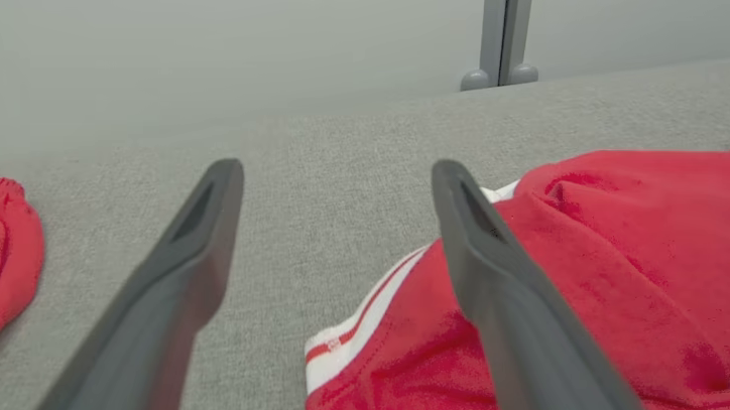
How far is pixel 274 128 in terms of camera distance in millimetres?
360

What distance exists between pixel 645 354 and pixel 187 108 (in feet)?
2.036

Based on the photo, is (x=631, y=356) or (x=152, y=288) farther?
(x=631, y=356)

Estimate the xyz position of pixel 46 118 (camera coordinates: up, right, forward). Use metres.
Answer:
(0.114, -0.426, 0.634)

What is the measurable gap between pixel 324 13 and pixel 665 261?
522 mm

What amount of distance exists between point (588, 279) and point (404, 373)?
0.224 ft

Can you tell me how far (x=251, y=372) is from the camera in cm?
20.4

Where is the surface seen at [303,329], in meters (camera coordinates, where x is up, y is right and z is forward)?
(-0.053, -0.026, 0.217)

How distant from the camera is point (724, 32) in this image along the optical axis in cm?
68.2

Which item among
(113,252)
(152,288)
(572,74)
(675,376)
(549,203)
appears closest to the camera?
(152,288)

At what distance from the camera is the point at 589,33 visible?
0.659 meters

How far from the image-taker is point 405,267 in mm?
196

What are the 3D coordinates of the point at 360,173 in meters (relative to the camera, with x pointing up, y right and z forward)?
(0.019, -0.003, 0.304)

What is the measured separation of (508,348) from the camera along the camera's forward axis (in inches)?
2.91

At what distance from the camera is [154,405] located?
0.064 meters

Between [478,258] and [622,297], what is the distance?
0.096 meters

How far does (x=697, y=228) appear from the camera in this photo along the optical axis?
170 mm

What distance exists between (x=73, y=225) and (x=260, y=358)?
16.0 centimetres

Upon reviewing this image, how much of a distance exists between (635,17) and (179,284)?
75.1 centimetres

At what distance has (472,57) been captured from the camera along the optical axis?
66.0 cm

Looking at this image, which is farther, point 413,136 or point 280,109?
point 280,109

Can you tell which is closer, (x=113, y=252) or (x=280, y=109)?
(x=113, y=252)

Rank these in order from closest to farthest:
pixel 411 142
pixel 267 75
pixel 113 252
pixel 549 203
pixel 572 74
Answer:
1. pixel 549 203
2. pixel 113 252
3. pixel 411 142
4. pixel 267 75
5. pixel 572 74
